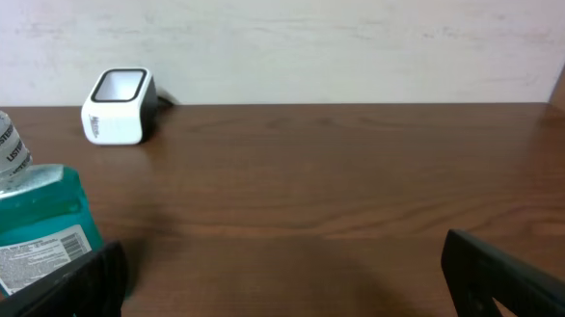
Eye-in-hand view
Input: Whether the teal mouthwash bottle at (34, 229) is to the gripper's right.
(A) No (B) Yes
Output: A
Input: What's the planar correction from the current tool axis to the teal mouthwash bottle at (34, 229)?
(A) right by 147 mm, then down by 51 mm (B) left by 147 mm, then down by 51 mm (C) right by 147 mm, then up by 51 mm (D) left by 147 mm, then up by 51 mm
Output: B
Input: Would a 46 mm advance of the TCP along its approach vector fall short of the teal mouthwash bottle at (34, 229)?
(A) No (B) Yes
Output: B
